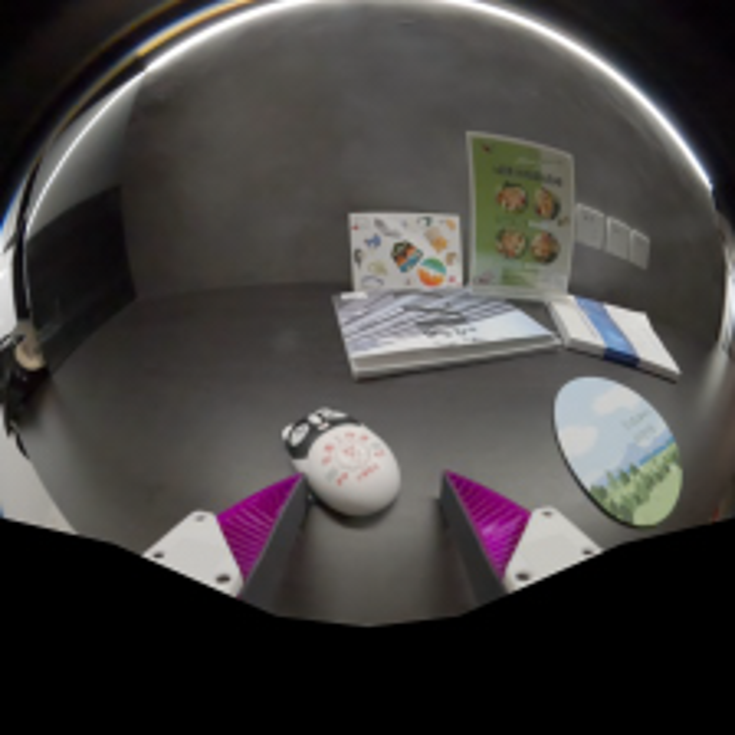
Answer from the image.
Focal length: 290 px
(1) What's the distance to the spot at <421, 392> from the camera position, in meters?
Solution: 0.291 m.
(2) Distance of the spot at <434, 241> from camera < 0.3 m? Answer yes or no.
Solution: No.
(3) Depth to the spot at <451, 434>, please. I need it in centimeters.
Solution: 24.1 cm.
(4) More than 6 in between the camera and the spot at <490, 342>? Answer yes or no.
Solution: Yes.
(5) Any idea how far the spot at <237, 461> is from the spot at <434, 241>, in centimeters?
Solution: 48.3 cm.
